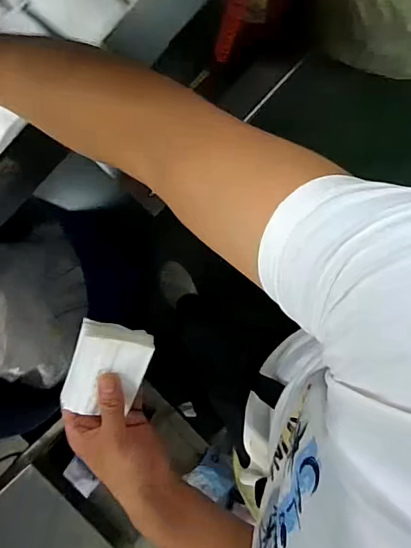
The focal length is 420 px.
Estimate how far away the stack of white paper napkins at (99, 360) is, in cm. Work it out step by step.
Edges: (121, 325), (93, 416)
True span ≈ 9.4 cm
Apparent span = √((121 - 93)² + (416 - 325)²) = 95 px
Distance = focal length × true span / apparent span = 420 × 9.4 / 95 = 41.6 cm
